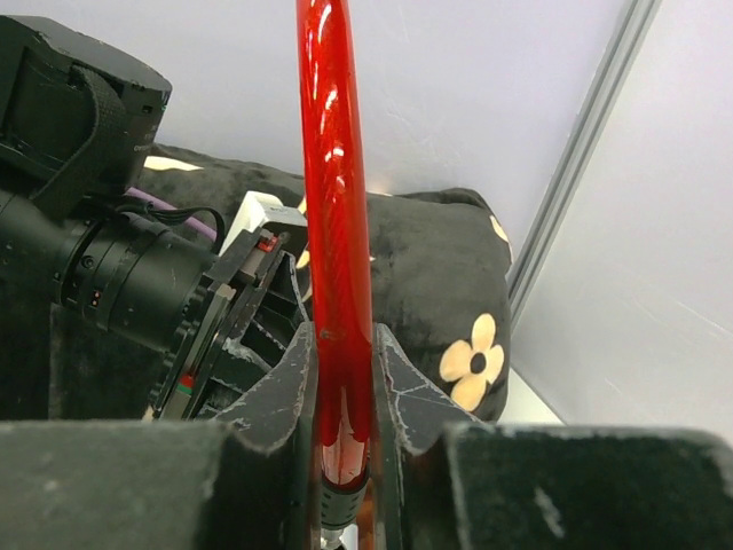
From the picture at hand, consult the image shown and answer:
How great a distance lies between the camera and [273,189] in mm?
521

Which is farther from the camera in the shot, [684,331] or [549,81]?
[549,81]

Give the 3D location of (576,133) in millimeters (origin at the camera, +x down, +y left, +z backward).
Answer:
(-216, -320, -761)

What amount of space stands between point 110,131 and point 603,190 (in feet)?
2.347

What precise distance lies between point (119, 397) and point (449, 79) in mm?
541

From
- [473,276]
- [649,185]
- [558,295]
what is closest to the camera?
[473,276]

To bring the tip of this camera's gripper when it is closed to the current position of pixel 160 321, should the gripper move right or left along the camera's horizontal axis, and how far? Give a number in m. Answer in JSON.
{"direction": "left", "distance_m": 0.090}

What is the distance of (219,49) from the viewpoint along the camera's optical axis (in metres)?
0.543

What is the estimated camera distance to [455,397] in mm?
557

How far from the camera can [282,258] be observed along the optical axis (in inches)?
10.97

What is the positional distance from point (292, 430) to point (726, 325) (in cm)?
67.2

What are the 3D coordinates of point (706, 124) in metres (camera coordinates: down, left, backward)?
(-0.186, -0.418, -0.616)

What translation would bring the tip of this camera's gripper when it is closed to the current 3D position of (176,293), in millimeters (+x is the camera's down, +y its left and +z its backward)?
(-9, 82, -77)

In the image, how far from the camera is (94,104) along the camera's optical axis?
191mm

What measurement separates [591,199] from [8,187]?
745 mm

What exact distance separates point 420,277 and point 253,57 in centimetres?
31.4

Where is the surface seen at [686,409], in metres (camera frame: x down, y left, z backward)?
(0.167, -0.397, -0.619)

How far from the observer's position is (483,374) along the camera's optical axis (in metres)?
0.574

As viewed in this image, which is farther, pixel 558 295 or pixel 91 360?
pixel 558 295

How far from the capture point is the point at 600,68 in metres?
0.724

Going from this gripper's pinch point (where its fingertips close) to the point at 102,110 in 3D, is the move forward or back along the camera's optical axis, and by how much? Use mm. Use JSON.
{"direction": "forward", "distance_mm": 44}

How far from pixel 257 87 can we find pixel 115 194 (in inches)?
15.61

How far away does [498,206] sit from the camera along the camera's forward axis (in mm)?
791

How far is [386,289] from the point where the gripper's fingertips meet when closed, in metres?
0.365

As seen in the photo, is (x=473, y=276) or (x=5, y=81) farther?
(x=473, y=276)

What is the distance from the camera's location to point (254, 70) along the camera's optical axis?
22.35 inches

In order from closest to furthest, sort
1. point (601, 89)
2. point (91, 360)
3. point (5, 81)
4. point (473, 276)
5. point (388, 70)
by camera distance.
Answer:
point (5, 81) < point (91, 360) < point (473, 276) < point (388, 70) < point (601, 89)
